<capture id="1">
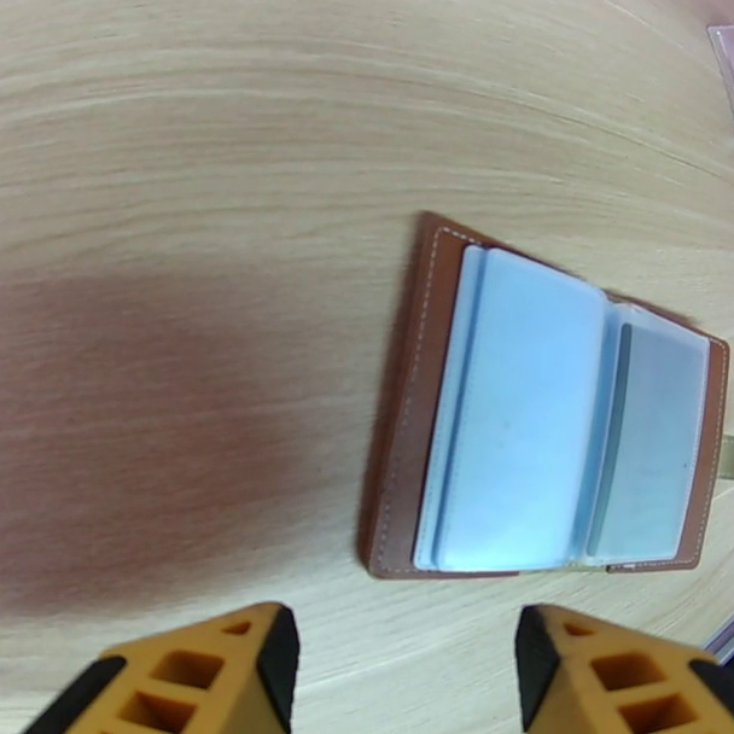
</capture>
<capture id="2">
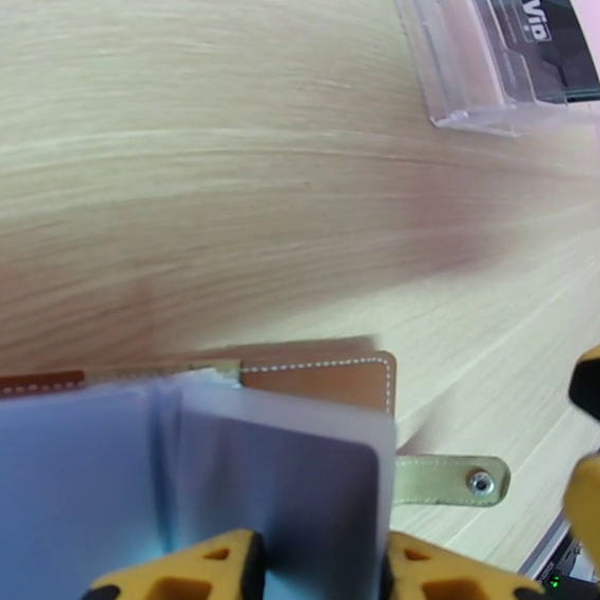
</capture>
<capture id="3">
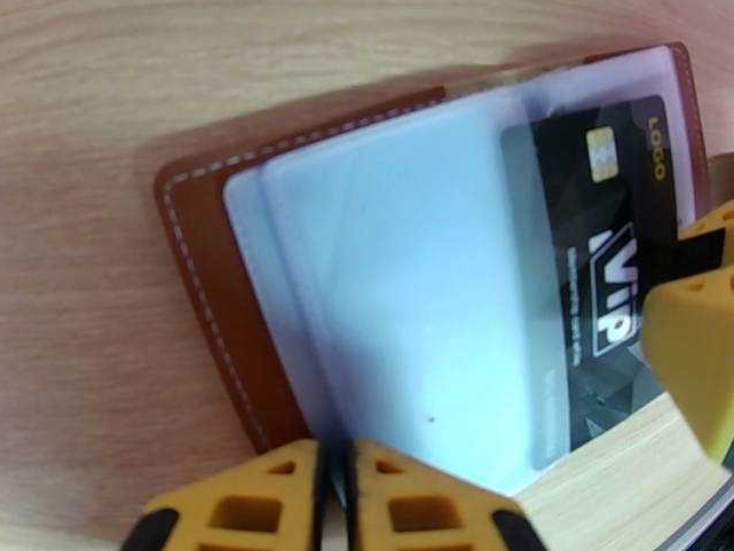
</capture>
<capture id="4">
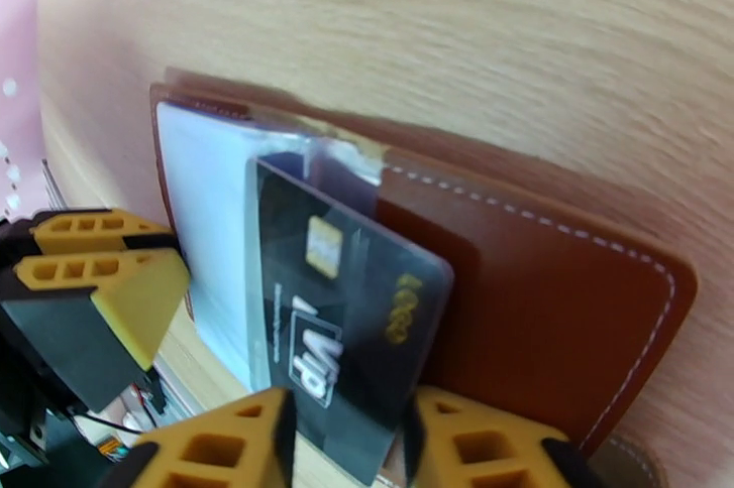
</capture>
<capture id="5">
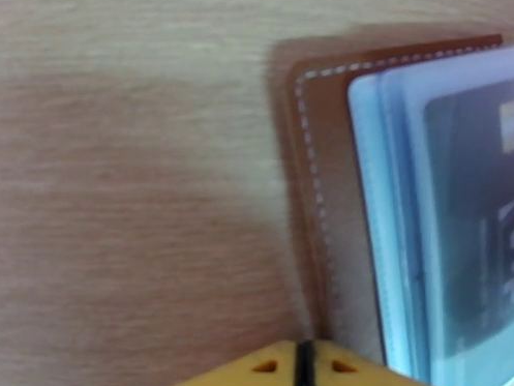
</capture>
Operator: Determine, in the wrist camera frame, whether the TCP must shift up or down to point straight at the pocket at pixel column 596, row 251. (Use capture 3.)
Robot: up
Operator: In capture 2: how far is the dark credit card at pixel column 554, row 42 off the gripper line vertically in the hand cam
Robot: 14.0 cm up
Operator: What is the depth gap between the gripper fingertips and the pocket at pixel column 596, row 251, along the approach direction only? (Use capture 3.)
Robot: ~2.4 cm
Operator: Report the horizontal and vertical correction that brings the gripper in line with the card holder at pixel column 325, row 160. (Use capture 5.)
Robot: 0.4 cm right, 4.1 cm up
